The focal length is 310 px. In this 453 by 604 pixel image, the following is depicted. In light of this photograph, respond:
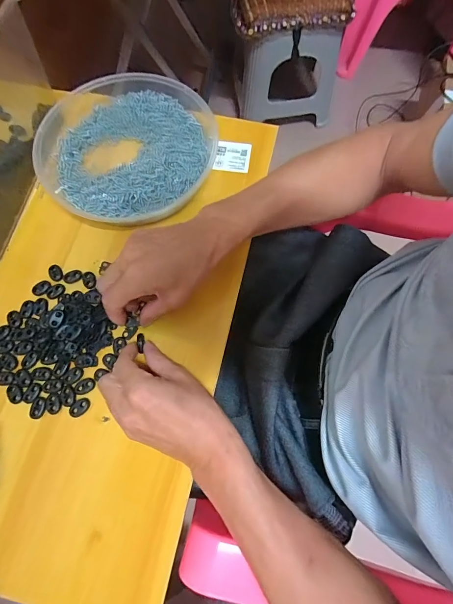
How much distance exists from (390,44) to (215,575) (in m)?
1.757

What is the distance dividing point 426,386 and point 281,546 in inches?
6.70

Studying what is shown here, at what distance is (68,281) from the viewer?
14.83 inches

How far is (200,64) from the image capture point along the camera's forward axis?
109.3cm

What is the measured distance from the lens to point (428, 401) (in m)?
0.228

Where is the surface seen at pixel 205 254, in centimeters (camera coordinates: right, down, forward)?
(-2.1, -4.7, 31.0)

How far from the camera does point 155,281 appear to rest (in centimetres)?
29.4

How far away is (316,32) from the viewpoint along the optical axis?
79.6cm

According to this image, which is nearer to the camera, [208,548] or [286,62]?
[208,548]

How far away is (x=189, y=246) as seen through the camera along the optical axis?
0.995 ft

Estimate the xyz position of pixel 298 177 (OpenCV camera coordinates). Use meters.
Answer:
(0.075, -0.130, 0.327)

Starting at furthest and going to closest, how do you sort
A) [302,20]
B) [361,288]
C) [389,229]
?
[302,20]
[389,229]
[361,288]

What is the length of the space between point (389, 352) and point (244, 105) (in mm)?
1005

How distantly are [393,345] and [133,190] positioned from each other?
0.343 metres

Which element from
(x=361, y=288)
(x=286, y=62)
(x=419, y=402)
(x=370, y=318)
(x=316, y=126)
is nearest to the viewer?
(x=419, y=402)

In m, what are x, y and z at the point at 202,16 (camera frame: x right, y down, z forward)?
(-0.072, -0.868, 0.953)

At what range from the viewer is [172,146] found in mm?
417

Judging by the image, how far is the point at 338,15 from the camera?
0.778 m

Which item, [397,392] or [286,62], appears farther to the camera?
[286,62]

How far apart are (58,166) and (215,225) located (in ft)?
0.836

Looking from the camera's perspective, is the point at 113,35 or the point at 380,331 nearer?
the point at 380,331

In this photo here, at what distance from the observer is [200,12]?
3.084 ft

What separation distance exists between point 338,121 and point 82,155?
0.938 metres
